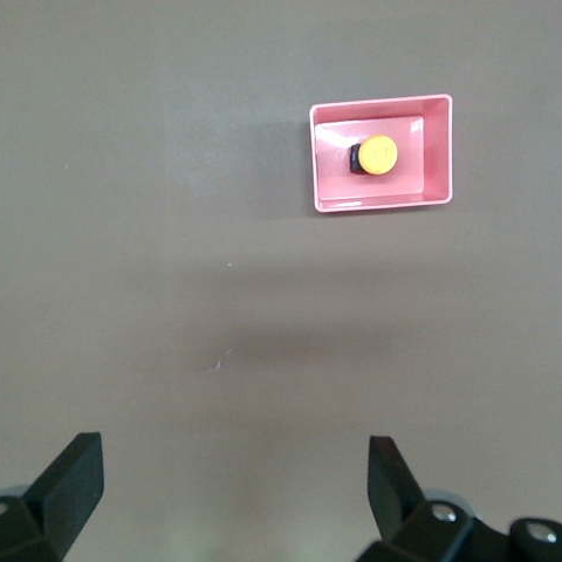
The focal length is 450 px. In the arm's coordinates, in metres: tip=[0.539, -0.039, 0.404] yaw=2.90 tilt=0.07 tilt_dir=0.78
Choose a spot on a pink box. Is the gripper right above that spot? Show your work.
Pink box: at (437, 153)
Spot straight below the gripper: (270, 272)
Gap right in the image ≈ 0.185 m
Gap up in the image ≈ 0.138 m
Image right, in the arm's axes = (cos(yaw), sin(yaw)) = (cos(2.90), sin(2.90)) = (-0.971, 0.239)
Image up, in the arm's axes = (-sin(yaw), cos(yaw)) = (-0.239, -0.971)
Move = gap right × image right + gap up × image up = 0.185 × (-0.971, 0.239) + 0.138 × (-0.239, -0.971) = (-0.213, -0.090) m
Goal = tip + move = (0.539, -0.039) + (-0.213, -0.090) = (0.326, -0.129) m
Length of the move = √((-0.213)² + (-0.090)²) = 0.231 m
Lined up (within 0.02 m)? 0.231 ≥ 0.02, so no
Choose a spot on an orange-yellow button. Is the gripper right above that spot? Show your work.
Orange-yellow button: at (378, 153)
Spot straight below the gripper: (270, 272)
Gap right in the image ≈ 0.113 m
Gap up in the image ≈ 0.135 m
Image right, in the arm's axes = (cos(yaw), sin(yaw)) = (cos(2.90), sin(2.90)) = (-0.971, 0.239)
Image up, in the arm's axes = (-sin(yaw), cos(yaw)) = (-0.239, -0.971)
Move = gap right × image right + gap up × image up = 0.113 × (-0.971, 0.239) + 0.135 × (-0.239, -0.971) = (-0.142, -0.104) m
Goal = tip + move = (0.539, -0.039) + (-0.142, -0.104) = (0.397, -0.143) m
Length of the move = √((-0.142)² + (-0.104)²) = 0.176 m
Lined up (within 0.02 m)? 0.176 ≥ 0.02, so no
